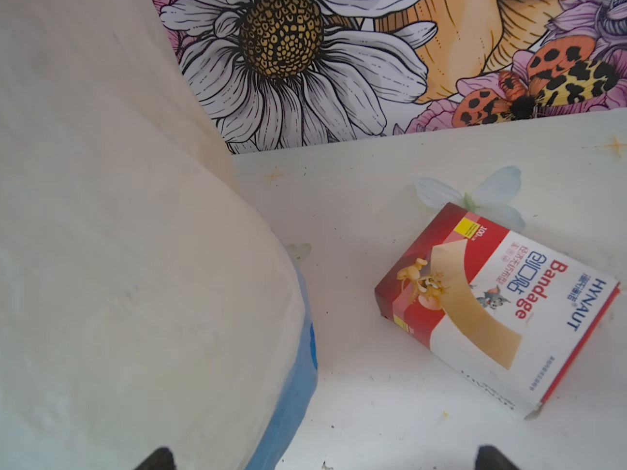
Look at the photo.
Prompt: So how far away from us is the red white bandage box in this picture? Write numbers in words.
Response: twenty-three centimetres

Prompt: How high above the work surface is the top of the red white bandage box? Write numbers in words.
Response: four centimetres

